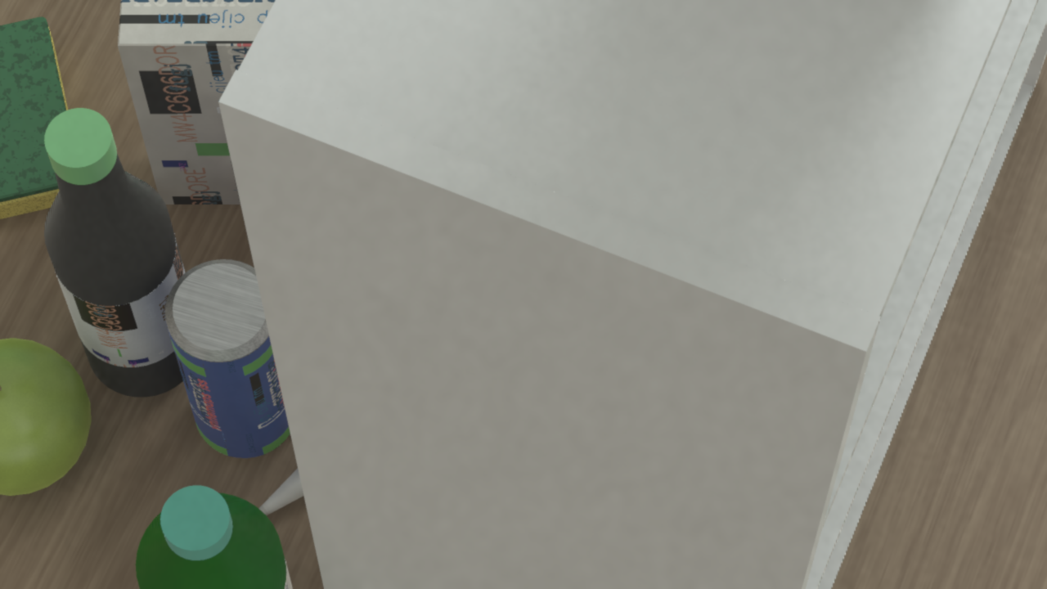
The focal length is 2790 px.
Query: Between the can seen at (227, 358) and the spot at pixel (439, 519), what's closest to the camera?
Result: The spot at pixel (439, 519)
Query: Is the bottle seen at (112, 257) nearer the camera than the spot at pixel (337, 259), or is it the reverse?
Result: The spot at pixel (337, 259)
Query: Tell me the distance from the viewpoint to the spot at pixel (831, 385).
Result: About 85.1 cm
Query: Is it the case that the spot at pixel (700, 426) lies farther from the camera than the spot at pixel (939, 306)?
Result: No
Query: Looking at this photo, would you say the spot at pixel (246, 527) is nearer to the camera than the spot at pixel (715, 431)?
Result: No
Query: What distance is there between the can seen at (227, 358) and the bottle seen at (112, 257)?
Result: About 7.2 cm
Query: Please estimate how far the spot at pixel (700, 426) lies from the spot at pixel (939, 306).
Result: About 54.8 cm
